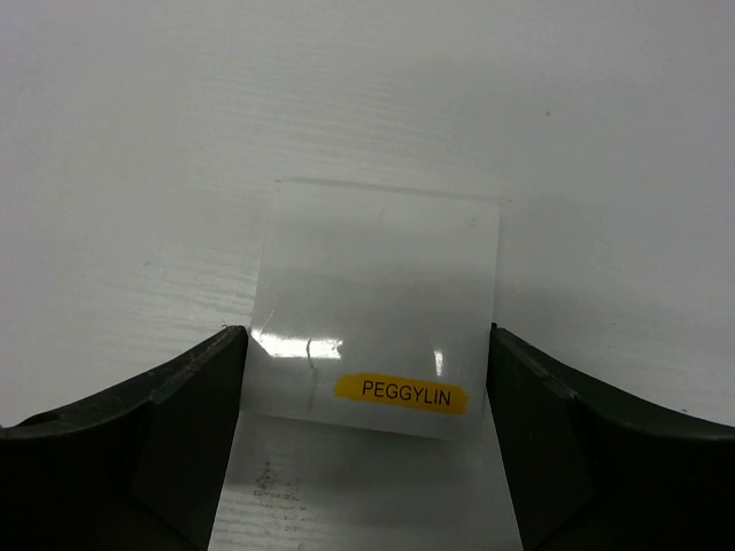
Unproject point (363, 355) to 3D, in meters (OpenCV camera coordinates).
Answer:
(0.000, 0.025, 0.141)

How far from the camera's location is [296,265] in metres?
0.148

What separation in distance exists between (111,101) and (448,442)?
0.557 feet

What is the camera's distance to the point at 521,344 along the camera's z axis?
0.402ft

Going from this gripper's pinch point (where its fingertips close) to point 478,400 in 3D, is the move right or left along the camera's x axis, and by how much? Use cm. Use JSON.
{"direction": "right", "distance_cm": 3.5}

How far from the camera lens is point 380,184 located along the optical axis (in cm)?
16.0

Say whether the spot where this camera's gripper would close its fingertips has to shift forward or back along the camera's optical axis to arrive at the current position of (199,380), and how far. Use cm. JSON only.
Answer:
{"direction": "back", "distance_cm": 4.1}

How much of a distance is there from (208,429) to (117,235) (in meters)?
0.083

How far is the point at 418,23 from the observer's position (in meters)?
0.169

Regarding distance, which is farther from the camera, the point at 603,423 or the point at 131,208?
the point at 131,208

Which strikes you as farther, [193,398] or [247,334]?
[247,334]

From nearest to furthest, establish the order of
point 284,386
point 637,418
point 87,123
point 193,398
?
point 637,418 → point 193,398 → point 284,386 → point 87,123

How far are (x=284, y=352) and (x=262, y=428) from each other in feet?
0.096

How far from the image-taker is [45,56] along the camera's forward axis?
166 mm

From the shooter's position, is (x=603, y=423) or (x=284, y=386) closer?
(x=603, y=423)

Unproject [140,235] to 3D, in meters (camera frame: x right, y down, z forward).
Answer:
(-0.078, -0.013, 0.158)

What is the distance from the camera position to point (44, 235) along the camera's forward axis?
157mm

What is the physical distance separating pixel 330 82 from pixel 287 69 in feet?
0.054

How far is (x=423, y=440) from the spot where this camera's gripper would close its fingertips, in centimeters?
4.0

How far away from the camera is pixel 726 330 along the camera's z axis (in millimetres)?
155

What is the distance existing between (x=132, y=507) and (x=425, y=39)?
0.556ft

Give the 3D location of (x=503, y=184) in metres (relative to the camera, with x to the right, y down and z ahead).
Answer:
(0.050, -0.032, 0.161)

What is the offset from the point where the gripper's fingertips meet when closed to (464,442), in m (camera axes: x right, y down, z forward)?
(0.034, 0.035, 0.001)

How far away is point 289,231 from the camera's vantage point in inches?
5.89

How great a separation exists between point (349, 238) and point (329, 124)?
0.045 meters

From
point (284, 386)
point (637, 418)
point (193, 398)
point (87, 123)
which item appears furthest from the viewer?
point (87, 123)

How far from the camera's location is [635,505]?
0.064 metres
